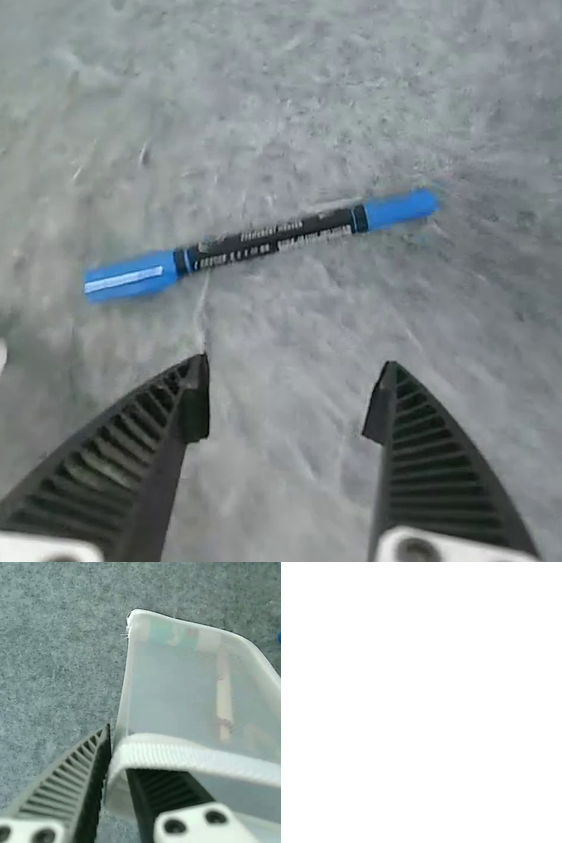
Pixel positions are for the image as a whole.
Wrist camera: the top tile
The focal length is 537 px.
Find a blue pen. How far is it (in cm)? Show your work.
Position in the image: (262, 245)
Endpoints: (84, 291), (432, 194)
Size in pixels = √((432 − 84)² + (291 − 194)²) = 361 px
True size ≈ 14.7 cm
Depth = focal length × true size / size in pixels = 537 × 14.7 / 361 = 21.9 cm
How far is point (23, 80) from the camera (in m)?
0.257
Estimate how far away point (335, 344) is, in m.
0.213
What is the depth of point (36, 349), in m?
0.236
